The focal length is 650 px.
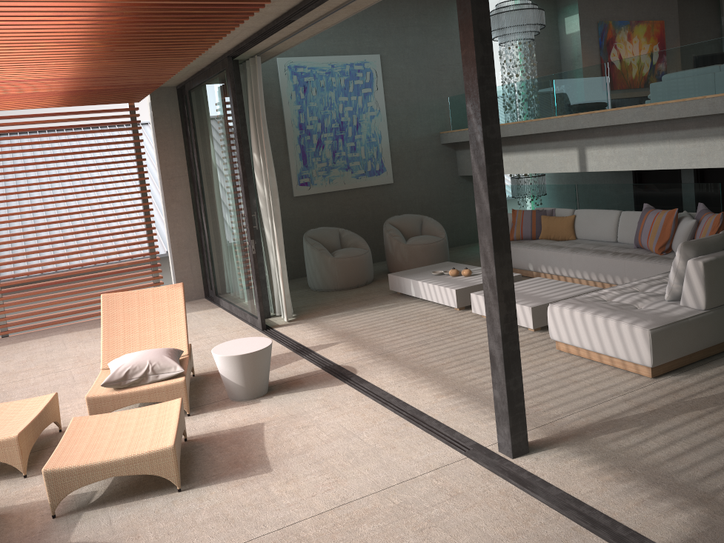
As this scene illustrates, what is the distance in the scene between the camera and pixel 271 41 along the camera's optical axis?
20.5ft

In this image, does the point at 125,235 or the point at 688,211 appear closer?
the point at 688,211

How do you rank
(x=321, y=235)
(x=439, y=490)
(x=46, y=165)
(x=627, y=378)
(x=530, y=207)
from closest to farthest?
(x=439, y=490) < (x=627, y=378) < (x=321, y=235) < (x=530, y=207) < (x=46, y=165)

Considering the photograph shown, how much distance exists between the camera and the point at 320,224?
10.0m

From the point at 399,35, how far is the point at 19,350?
7025mm

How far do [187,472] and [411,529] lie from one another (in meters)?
1.55

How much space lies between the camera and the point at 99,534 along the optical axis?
3.51 metres

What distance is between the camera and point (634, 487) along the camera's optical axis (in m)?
3.31

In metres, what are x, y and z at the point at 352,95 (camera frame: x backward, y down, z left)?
(-9.97, -2.72, 0.15)

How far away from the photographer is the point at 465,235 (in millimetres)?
11266

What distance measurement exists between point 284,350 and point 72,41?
3.29 metres

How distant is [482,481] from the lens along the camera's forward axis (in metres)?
3.58

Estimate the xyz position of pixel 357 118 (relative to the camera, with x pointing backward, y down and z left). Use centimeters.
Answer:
(-1006, -239, 7)

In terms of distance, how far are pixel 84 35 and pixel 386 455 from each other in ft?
11.0

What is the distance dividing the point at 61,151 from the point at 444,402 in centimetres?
1336

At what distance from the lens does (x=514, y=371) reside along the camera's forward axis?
3.68 m

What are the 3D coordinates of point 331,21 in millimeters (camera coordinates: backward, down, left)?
(-5621, -2201, 269)

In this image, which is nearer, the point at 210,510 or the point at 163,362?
the point at 210,510

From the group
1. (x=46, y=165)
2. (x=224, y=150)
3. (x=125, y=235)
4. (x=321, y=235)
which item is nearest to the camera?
(x=224, y=150)

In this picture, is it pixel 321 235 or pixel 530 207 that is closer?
pixel 321 235

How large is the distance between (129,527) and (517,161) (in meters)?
7.68

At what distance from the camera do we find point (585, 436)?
390cm

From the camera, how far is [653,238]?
677 cm
